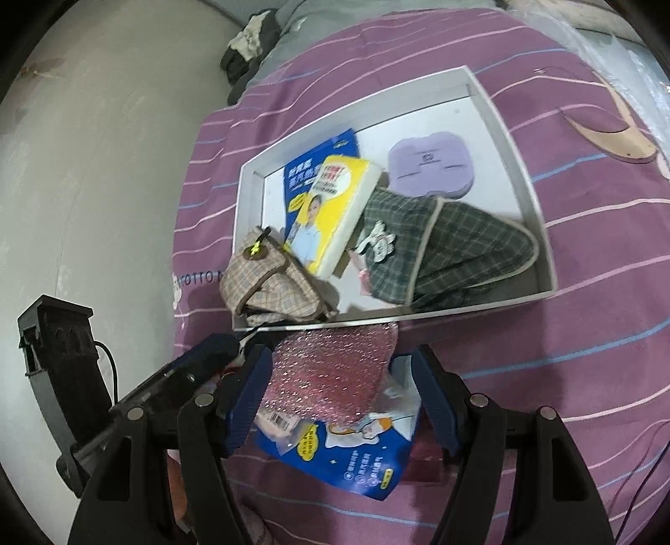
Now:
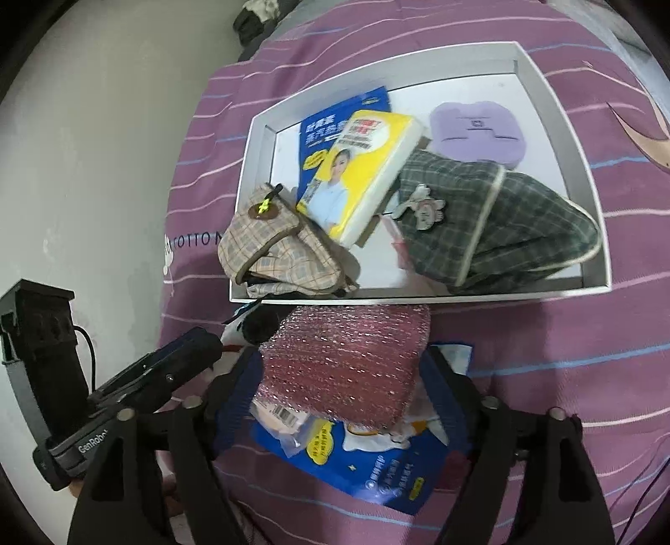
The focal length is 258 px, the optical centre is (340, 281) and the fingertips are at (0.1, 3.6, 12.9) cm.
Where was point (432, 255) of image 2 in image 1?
[385, 283]
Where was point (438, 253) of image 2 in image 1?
[389, 281]
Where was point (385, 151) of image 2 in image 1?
[347, 195]
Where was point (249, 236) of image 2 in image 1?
[245, 274]
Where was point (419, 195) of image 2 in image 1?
[377, 231]
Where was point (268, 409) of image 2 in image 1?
[266, 417]
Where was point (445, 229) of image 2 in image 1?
[394, 260]
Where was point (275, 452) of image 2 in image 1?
[271, 452]
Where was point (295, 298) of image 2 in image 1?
[285, 325]
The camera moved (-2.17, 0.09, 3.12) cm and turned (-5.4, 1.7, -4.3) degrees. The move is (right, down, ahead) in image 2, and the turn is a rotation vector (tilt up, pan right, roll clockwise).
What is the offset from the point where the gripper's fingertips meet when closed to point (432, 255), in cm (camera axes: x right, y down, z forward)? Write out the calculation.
Same point in image 1: (385, 283)
Lens distortion: too large to triangulate
Depth by eye ≈ 11.6 cm
Right of the camera ≈ 4.3 cm
Down from the camera ≈ -1.2 cm
Offset = (right, down, depth) - fingertips = (4.3, -1.2, 11.6) - (0.1, 3.6, 12.9) = (4.2, -4.8, -1.3) cm
Between the fingers? no
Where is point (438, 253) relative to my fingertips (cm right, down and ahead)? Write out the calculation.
Same point in image 1: (389, 281)
Lens distortion: small
Without the rotation = (389, 281) rotated by (5.4, -1.7, 4.3) degrees = (382, 260)
Disparity in x = 382 - 438 = -56 px
Pixels from centre = 382 - 340 = 42 px
Depth = (focal length * move right - pixels from centre * move ahead) / disparity = (258 * (-2.17) - 42 * 3.12) / (-56) = (-559.86 - 131.04) / (-56) = -690.9 / (-56) = 12.3 cm
Right of the camera ≈ 4.9 cm
Down from the camera ≈ -1.4 cm
Offset = (right, down, depth) - fingertips = (4.9, -1.4, 12.3) - (0.1, 3.6, 12.9) = (4.8, -5.0, -0.6) cm
Between the fingers? no
